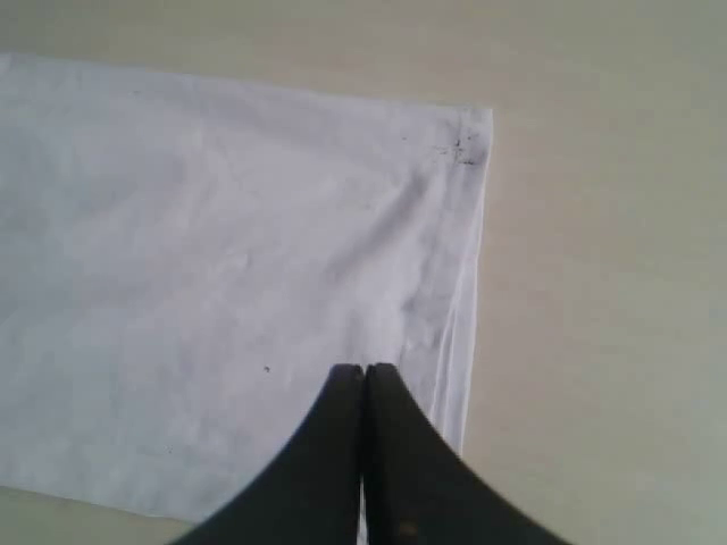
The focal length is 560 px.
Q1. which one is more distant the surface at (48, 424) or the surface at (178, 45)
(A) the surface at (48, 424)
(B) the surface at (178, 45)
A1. B

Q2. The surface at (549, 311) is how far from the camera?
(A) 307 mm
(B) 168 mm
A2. A

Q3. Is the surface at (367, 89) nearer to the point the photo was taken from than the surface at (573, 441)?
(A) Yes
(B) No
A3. B

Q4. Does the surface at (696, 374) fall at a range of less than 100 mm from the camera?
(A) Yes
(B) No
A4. B

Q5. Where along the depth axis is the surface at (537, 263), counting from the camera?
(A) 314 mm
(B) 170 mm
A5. A

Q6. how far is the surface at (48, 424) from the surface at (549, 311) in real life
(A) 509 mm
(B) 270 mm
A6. B

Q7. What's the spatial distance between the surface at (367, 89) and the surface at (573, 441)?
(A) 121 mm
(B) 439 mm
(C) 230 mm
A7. C

